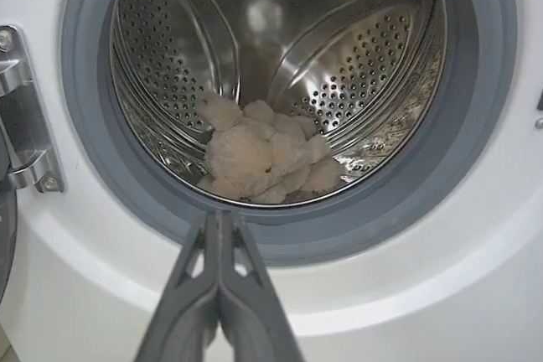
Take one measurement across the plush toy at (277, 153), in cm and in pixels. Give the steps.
Actual size: about 19.4 cm
Edge pixels: (207, 146), (334, 159)
Size in pixels = sqrt((334 - 207)^2 + (159 - 146)^2) = 128 px
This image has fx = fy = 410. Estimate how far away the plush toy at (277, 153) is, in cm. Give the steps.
Depth = focal length * actual size / size in pixels = 410 * 19.4 / 128 = 62.1 cm
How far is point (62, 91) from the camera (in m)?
0.33
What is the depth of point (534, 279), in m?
0.37
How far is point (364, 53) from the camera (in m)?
0.60
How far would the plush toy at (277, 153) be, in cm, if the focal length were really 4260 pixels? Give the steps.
Depth = focal length * actual size / size in pixels = 4260 * 19.4 / 128 = 645.7 cm
